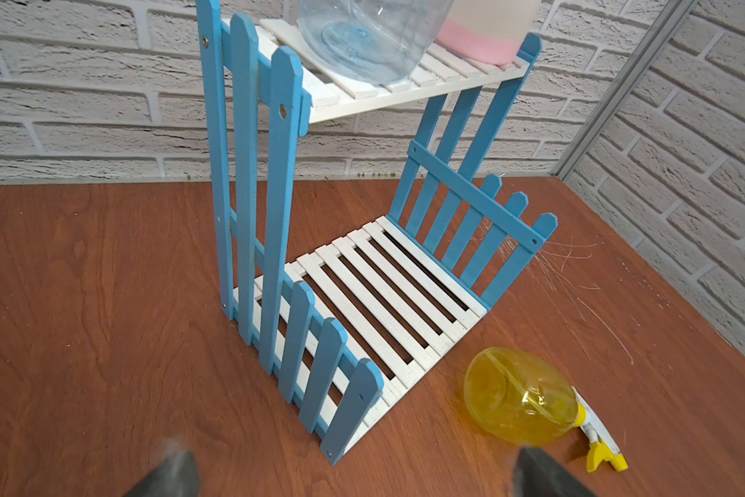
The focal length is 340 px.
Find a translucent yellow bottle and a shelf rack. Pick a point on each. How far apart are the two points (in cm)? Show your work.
Translucent yellow bottle: at (520, 397), depth: about 33.2 cm
Shelf rack: at (422, 304), depth: about 46.3 cm
Gap in the image plane: about 10.1 cm
Depth gap = 46.3 - 33.2 = 13.1 cm
Distance = sqrt(gap in the image plane^2 + depth gap^2) = sqrt(10.1^2 + 13.1^2) = 16.5 cm
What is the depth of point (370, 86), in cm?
20.4
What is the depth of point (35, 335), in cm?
34.2
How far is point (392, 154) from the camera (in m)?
0.676
